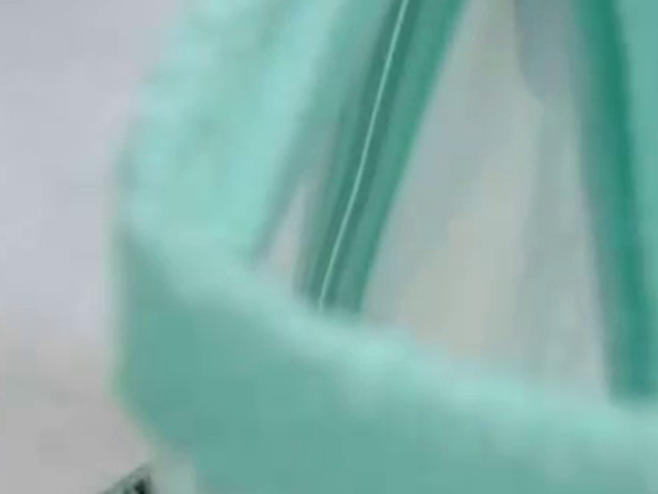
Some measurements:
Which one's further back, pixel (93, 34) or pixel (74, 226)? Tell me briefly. Out of pixel (93, 34) and pixel (74, 226), the one further from the camera is pixel (93, 34).
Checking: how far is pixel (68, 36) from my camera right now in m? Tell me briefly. In camera coordinates, pixel (68, 36) has a depth of 0.378 meters.
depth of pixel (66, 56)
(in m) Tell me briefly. Relative to the camera, pixel (66, 56) sits at a depth of 0.370 meters.
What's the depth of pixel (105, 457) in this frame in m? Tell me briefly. Pixel (105, 457) has a depth from the camera of 0.257 meters.
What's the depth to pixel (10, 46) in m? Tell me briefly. In camera coordinates, pixel (10, 46) has a depth of 0.373 meters.
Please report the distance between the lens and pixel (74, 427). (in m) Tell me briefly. The estimated depth of pixel (74, 427) from the camera is 0.262 meters.
